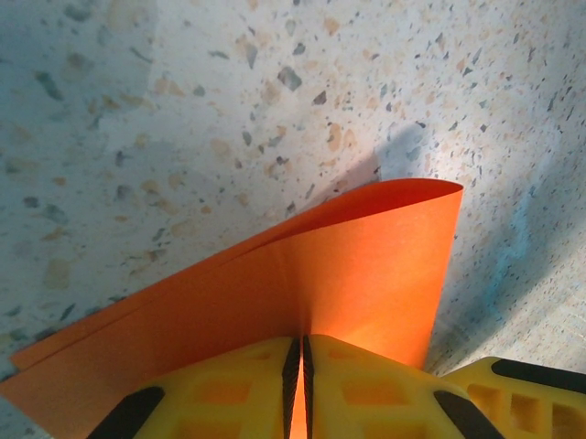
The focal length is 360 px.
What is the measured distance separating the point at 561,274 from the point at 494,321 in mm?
61

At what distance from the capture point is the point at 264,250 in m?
0.073

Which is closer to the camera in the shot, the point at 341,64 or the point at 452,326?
the point at 341,64

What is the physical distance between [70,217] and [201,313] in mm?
31

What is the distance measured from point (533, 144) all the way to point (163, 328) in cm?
12.4

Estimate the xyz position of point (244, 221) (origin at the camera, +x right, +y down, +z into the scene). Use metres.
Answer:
(-0.009, 0.001, 0.069)

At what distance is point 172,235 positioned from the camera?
0.062 meters

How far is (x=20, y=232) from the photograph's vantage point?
50 mm

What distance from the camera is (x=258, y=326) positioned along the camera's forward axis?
8.0 cm

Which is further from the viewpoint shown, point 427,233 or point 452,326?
point 452,326

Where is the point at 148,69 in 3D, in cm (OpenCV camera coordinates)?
(-2.0, -2.1, 5.0)

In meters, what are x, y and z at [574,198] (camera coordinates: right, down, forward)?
(0.124, -0.009, 0.155)

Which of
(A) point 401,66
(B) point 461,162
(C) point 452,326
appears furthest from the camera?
(C) point 452,326

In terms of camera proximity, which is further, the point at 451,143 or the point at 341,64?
the point at 451,143

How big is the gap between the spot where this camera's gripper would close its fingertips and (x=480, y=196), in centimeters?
7.4

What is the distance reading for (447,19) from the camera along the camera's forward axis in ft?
0.249

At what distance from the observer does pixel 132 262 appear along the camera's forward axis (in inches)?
2.38

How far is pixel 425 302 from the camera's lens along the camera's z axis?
109mm

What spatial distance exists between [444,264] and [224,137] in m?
0.074

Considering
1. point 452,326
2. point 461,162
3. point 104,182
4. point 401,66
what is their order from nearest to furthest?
1. point 104,182
2. point 401,66
3. point 461,162
4. point 452,326

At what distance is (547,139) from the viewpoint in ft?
0.396

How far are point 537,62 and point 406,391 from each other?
0.097 metres

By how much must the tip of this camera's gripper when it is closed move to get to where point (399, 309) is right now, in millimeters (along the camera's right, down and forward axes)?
(30, -8, 11)

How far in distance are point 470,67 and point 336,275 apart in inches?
2.36

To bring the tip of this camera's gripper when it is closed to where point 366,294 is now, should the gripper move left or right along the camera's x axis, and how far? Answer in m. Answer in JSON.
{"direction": "right", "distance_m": 0.018}

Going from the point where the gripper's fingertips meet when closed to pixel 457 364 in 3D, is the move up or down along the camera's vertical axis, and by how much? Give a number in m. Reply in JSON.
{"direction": "down", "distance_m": 0.032}

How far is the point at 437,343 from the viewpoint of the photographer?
0.458 ft
